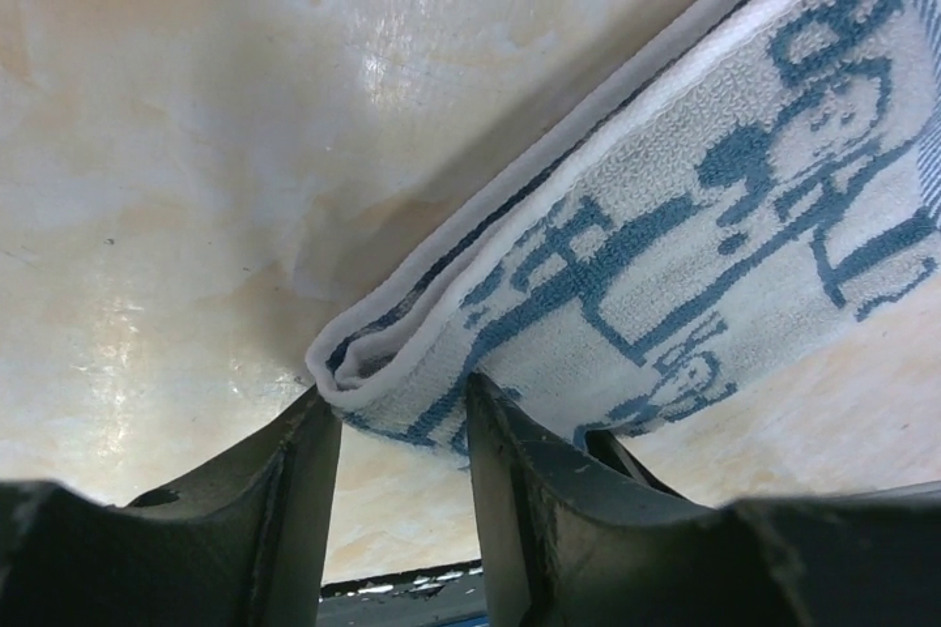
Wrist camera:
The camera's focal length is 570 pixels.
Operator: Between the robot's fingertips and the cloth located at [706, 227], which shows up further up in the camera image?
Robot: the cloth located at [706, 227]
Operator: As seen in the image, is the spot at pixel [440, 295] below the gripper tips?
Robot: no
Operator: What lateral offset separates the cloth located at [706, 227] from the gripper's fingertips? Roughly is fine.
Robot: 7 cm to the right
